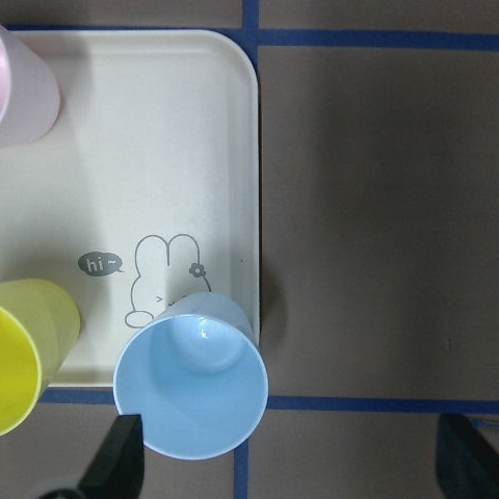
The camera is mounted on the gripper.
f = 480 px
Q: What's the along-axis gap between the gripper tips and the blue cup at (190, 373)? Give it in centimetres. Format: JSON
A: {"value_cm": 14.4}
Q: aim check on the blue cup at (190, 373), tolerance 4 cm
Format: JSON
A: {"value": false}
